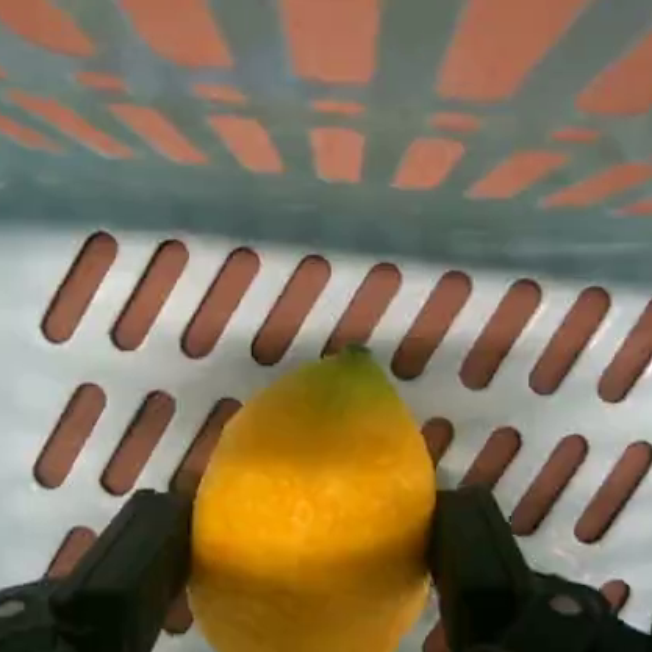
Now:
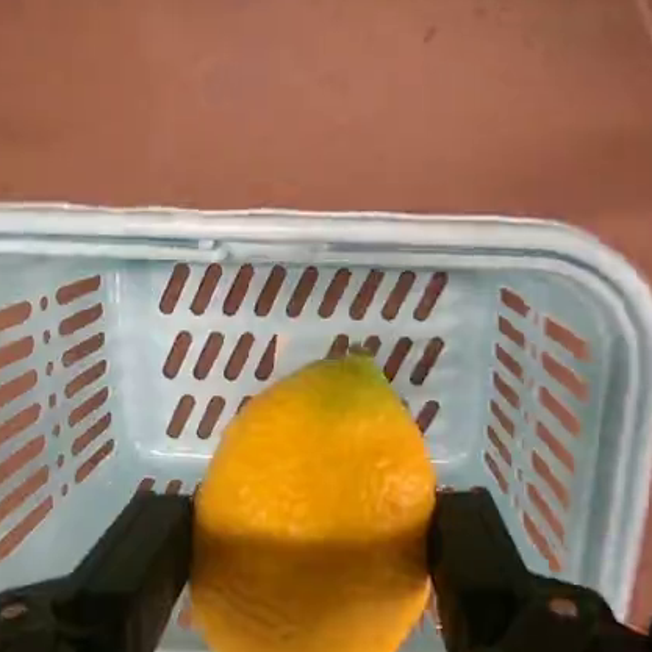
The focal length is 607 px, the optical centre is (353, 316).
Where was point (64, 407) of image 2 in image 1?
out of view
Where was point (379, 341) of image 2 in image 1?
[517, 440]
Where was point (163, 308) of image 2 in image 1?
[49, 329]
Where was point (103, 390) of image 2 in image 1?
out of view
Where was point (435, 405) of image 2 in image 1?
[624, 591]
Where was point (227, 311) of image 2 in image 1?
[191, 347]
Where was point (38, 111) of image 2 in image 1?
out of view
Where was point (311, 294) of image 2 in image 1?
[381, 324]
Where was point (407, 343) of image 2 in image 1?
[578, 448]
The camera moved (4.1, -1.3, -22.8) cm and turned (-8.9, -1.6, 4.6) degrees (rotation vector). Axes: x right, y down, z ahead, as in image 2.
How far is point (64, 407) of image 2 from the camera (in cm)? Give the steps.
Same point in image 1: out of view, so can't triangulate
Depth ≈ 35.8 cm
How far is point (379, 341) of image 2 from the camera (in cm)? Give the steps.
Same point in image 1: (517, 440)
Lens distortion: small
Corrected for the turn = (517, 440) rotated by (8.9, 1.6, -4.6) degrees = (538, 331)
Disparity in x = 538 - 379 = 159 px
Pixels from centre = 538 - 353 = 185 px
Depth = (focal length × move right - pixels from centre × move ahead) / disparity = (607 × 4.1 - 185 × (-22.8)) / 159 = (2488.7 - (-4218)) / 159 = 6706.7 / 159 = 42.2 cm
